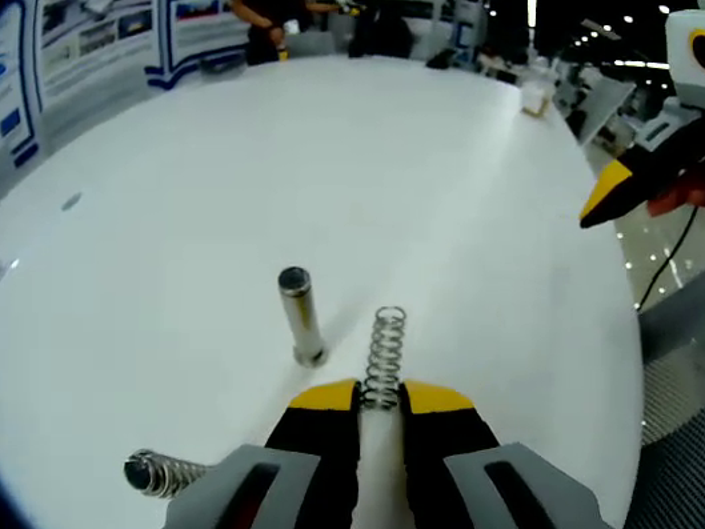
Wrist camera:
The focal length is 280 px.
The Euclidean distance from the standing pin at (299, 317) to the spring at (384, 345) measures 55 millimetres.
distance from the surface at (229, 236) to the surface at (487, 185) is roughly 240 millimetres
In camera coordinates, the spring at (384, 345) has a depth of 137 millimetres.
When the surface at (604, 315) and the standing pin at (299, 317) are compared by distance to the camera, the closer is the standing pin at (299, 317).
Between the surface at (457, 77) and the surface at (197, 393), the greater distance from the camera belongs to the surface at (457, 77).
